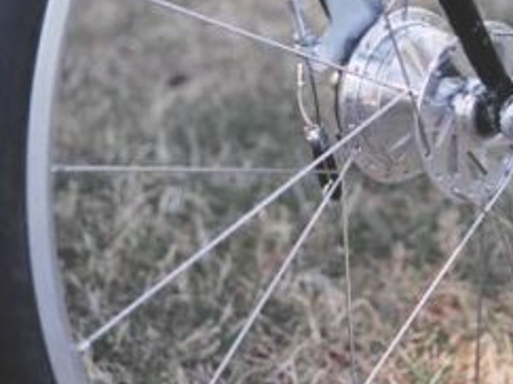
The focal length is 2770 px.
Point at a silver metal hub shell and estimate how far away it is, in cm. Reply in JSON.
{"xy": [459, 127], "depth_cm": 121.6}
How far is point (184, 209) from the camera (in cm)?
167.2
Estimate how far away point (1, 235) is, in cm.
101.9
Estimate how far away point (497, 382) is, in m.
1.45
